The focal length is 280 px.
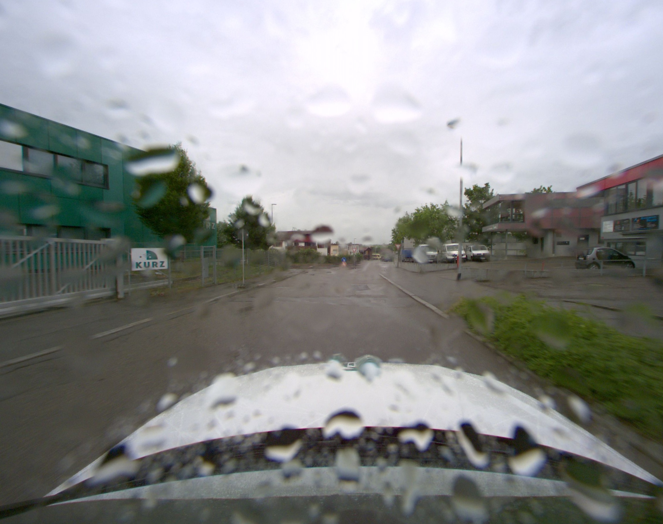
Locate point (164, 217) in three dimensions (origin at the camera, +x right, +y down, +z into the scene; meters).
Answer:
(-11.20, -3.00, 19.72)

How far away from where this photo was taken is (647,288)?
8806 millimetres

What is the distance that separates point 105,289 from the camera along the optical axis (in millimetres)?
10803

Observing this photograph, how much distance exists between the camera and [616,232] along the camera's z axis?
1832 centimetres

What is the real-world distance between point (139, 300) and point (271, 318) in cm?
630

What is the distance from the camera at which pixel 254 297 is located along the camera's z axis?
1164cm

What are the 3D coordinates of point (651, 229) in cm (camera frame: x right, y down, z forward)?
(1898, -188, 1531)

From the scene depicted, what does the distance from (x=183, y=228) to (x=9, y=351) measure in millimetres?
14525

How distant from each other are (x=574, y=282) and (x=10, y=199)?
26525mm

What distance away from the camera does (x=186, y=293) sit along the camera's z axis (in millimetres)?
12904

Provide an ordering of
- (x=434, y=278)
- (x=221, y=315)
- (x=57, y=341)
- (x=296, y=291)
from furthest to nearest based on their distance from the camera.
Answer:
(x=434, y=278)
(x=296, y=291)
(x=221, y=315)
(x=57, y=341)

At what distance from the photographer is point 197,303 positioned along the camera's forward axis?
10.3 meters

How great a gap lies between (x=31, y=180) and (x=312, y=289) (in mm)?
15778

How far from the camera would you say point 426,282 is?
50.4 ft

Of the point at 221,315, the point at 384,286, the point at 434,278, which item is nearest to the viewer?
the point at 221,315

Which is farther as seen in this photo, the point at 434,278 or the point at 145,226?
the point at 145,226

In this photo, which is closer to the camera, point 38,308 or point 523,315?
point 523,315

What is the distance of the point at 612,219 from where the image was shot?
61.6 feet

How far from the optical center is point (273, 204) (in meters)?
45.0

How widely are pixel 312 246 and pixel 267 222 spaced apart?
148 ft

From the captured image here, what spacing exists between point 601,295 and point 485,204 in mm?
30442

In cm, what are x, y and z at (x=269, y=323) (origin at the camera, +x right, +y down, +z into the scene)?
(-146, 145, 689)

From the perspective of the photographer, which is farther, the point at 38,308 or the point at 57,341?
the point at 38,308
